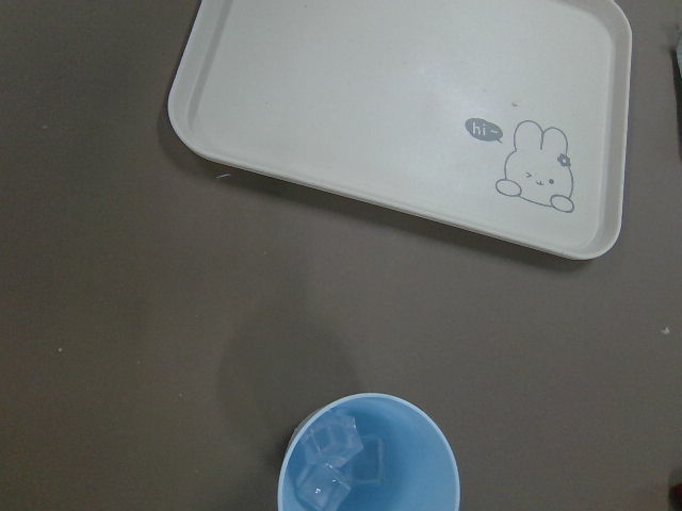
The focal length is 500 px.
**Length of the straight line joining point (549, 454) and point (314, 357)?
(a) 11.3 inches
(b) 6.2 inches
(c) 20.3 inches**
b

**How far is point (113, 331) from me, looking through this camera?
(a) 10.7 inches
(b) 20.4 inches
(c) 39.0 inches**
a

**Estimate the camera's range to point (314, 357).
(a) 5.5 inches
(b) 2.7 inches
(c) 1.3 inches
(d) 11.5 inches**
d

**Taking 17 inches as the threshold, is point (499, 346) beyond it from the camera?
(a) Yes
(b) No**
b

